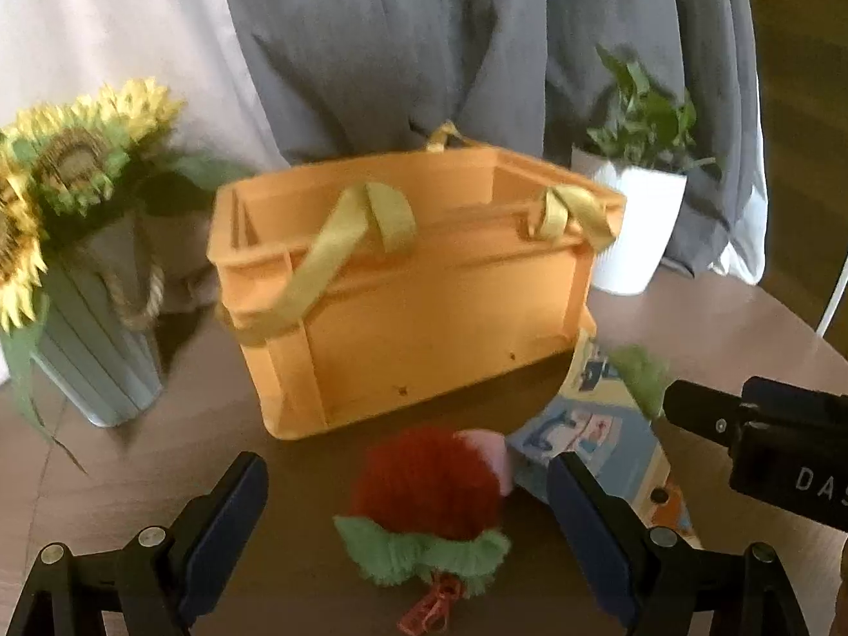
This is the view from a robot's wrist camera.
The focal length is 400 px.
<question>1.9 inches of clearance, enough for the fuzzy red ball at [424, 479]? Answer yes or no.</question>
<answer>No.</answer>
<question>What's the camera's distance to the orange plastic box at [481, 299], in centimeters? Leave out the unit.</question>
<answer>26.2</answer>
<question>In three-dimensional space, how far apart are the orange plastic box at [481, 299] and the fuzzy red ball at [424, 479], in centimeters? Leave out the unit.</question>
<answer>14.0</answer>
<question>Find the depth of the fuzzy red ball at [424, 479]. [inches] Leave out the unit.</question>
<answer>6.5</answer>
